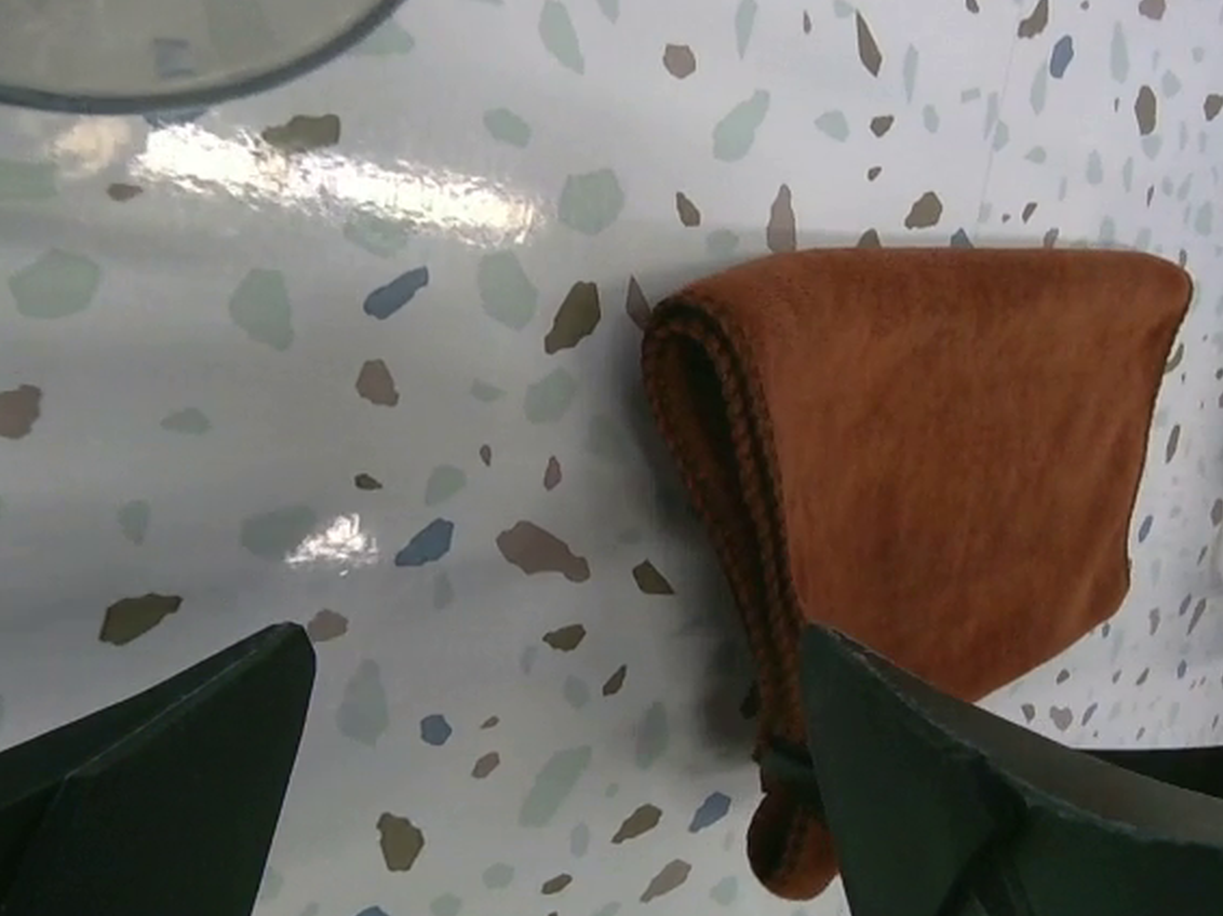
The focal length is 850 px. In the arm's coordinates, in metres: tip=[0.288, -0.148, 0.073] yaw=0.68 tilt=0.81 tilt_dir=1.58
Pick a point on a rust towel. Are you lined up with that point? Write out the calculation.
Rust towel: pixel (908, 430)
Where the gripper would land if it went straight down: (417, 552)
Gap right in the picture ≈ 0.168 m
Gap up in the picture ≈ 0.017 m
Picture right, in the arm's axes = (cos(yaw), sin(yaw)) = (cos(0.68), sin(0.68)) = (0.778, 0.629)
Picture up, in the arm's axes = (-sin(yaw), cos(yaw)) = (-0.629, 0.778)
Move = gap right * picture right + gap up * picture up = 0.168 * (0.778, 0.629) + 0.017 * (-0.629, 0.778) = (0.120, 0.119) m
Goal = tip + move = (0.288, -0.148) + (0.120, 0.119) = (0.408, -0.029) m
Distance to move = sqrt(0.120^2 + 0.119^2) = 0.169 m
Lined up (within 0.02 m)? 0.169 >= 0.02, so no
